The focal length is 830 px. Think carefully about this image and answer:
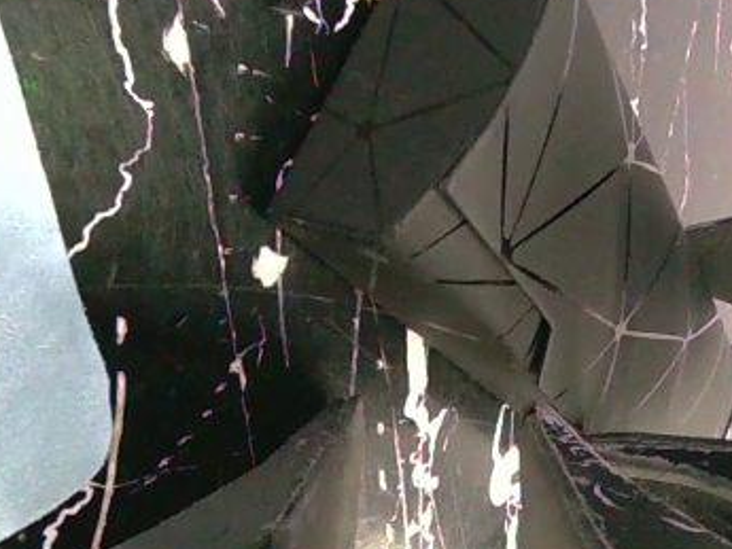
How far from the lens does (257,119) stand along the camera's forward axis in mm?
125

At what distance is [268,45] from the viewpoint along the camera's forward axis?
12.4cm

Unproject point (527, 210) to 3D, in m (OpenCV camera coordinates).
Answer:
(0.024, -0.009, 0.122)

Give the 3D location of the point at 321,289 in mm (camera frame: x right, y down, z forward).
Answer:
(-7, 3, 142)

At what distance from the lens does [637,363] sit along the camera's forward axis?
168 millimetres

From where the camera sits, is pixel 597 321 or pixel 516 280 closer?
pixel 516 280

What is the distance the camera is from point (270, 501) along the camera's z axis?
0.096 m

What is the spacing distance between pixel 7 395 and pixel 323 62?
2.63 inches

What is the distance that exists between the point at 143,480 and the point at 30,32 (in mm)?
62

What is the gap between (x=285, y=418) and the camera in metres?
0.142

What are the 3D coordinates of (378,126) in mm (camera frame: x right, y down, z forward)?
(2, -21, 121)

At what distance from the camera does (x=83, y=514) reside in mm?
117

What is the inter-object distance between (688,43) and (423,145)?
0.153 meters

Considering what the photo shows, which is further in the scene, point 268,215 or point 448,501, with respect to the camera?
point 448,501

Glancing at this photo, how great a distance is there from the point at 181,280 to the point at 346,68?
4.2 cm

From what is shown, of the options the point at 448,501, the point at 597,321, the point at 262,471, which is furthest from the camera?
the point at 448,501

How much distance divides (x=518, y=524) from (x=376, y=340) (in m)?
0.089

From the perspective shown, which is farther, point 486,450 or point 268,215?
point 486,450

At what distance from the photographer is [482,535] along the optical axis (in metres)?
0.201

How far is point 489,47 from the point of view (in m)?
0.115

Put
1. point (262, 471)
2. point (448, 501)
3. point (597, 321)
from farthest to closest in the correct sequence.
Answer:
point (448, 501)
point (597, 321)
point (262, 471)

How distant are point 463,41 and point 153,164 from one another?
0.152ft

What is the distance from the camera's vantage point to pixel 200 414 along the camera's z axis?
0.422 ft
